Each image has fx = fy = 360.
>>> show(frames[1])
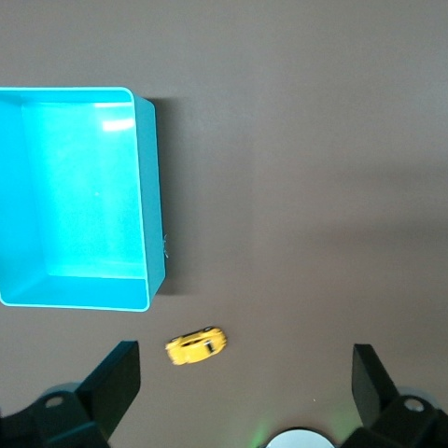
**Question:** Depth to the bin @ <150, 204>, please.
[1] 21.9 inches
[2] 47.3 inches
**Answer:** 1

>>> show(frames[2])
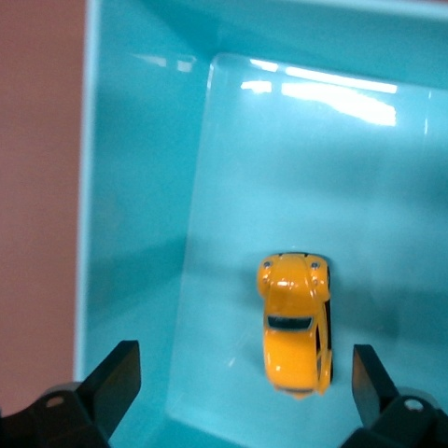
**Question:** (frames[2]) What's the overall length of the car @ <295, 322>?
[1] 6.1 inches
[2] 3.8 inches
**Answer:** 2

